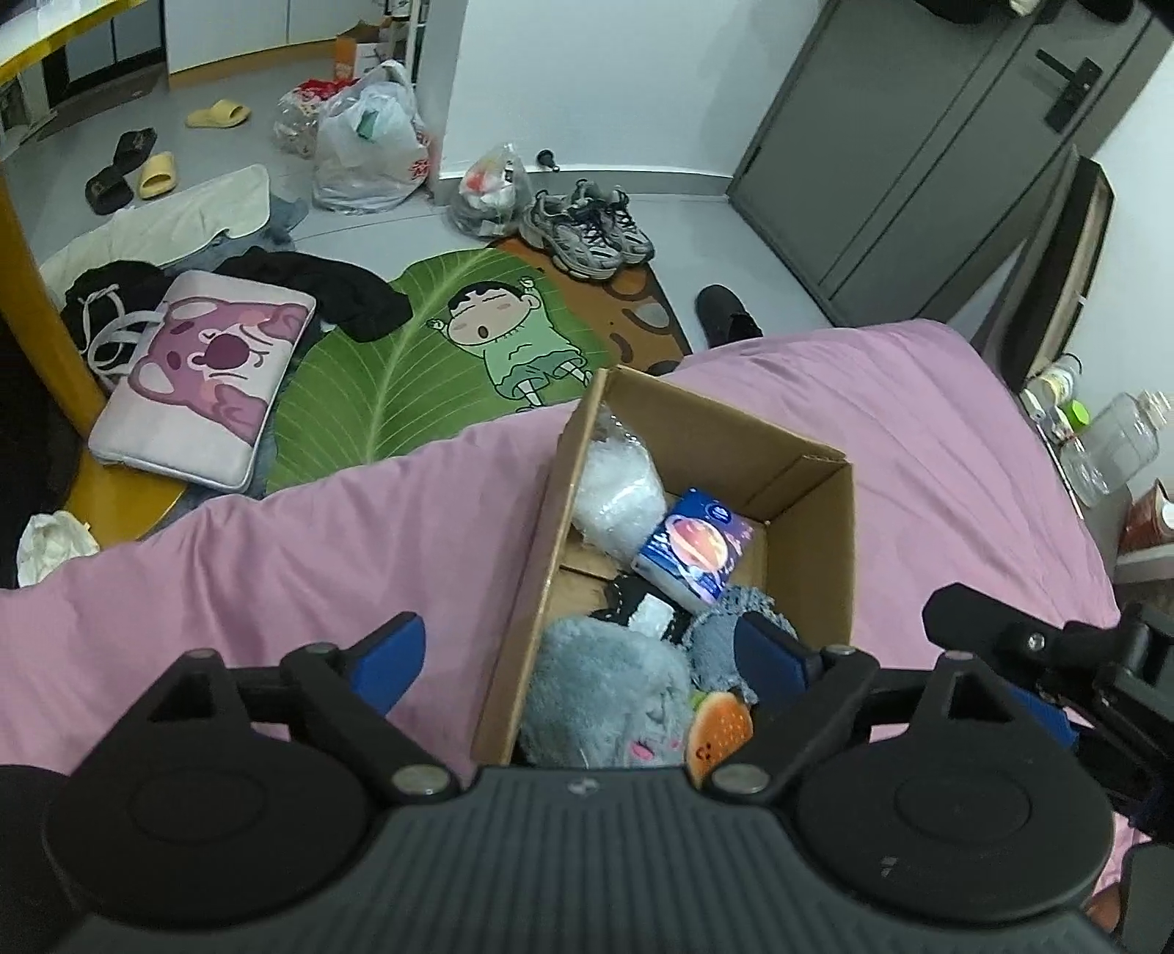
The blue tissue pack has a width of 50 millimetres.
The distance from the camera to the cardboard box located at (x=784, y=481) is 309 millimetres.
The real-world distance between the blue tissue pack located at (x=690, y=555) and the grey fuzzy toy located at (x=609, y=690) is approximately 113 millimetres.
Looking at the grey fuzzy toy located at (x=609, y=690) and the blue tissue pack, the camera sits closer to the grey fuzzy toy.
